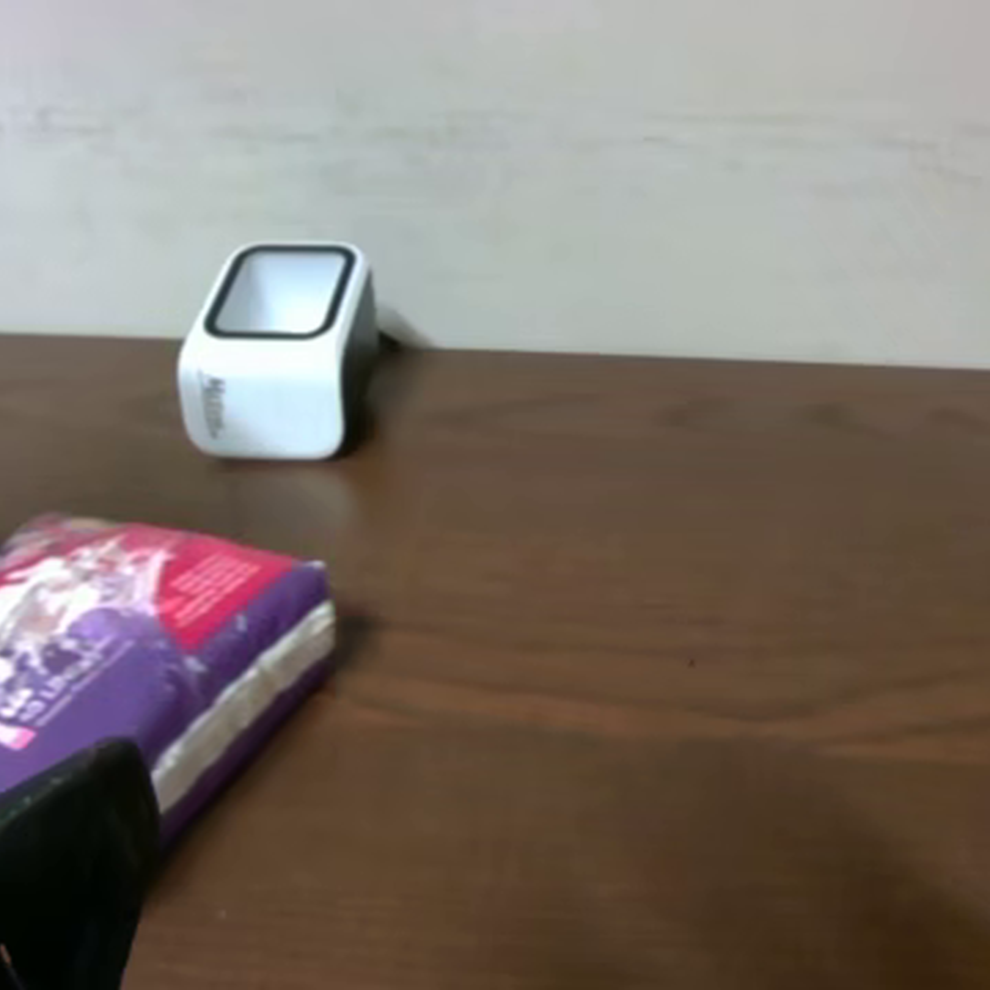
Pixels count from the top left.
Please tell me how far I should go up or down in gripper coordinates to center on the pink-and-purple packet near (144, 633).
down by 3.3 in
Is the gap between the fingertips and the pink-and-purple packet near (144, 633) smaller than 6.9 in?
no
